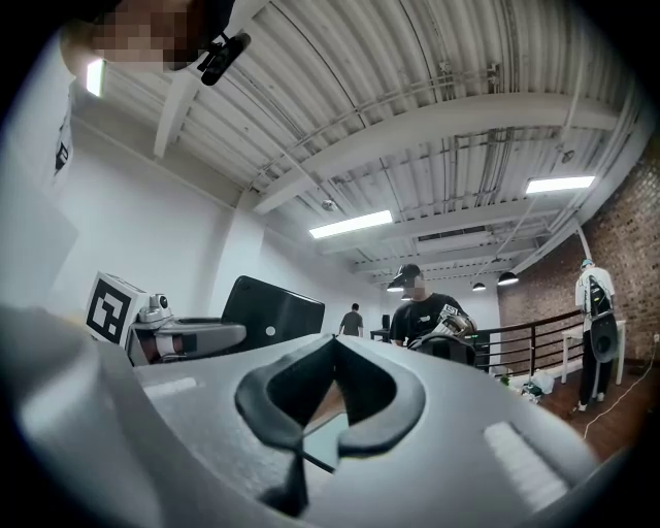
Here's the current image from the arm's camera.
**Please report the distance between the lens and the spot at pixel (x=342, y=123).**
Close to 1280 millimetres.

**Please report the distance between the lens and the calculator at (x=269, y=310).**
Close to 193 millimetres.

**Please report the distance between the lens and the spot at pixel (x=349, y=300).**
Close to 4468 millimetres.

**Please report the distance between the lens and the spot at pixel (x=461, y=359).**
Close to 411 millimetres.

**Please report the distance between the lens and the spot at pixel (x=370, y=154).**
Close to 1256 millimetres.

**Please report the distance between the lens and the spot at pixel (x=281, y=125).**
Close to 1286 millimetres.

